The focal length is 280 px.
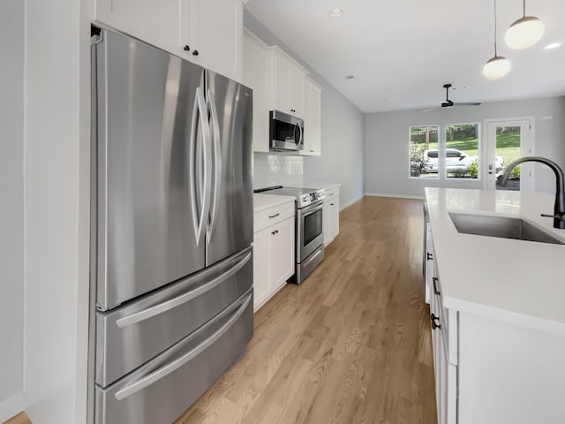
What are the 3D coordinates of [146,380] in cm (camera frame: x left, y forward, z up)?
(56, 114, -69)

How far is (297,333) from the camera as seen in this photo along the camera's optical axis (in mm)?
2057

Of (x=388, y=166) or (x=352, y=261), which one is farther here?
(x=388, y=166)

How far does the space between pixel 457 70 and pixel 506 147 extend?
423 centimetres

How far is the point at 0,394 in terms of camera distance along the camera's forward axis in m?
1.32

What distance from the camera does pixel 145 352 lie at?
3.72 ft

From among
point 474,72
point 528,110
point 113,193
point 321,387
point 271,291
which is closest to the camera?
point 113,193

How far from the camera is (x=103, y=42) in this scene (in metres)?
0.96

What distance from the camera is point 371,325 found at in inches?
84.8

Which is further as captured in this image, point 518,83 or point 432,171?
point 432,171

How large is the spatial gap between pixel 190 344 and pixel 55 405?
54 centimetres

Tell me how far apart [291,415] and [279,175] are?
2941 mm

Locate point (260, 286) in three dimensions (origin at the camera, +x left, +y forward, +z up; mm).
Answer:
(174, 2240, -601)

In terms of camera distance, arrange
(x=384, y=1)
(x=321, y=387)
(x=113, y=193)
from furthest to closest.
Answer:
(x=384, y=1)
(x=321, y=387)
(x=113, y=193)

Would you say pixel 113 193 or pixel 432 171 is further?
pixel 432 171

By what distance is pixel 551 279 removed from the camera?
77 centimetres

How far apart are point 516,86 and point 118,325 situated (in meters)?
8.51

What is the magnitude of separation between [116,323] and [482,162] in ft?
32.4

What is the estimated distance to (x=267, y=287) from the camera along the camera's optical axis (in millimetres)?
2338

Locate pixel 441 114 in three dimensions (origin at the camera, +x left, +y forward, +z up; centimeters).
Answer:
(-492, 859, 301)

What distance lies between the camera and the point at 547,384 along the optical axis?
0.62 m

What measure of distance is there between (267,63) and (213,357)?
275 cm

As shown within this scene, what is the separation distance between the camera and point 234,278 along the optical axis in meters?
1.62
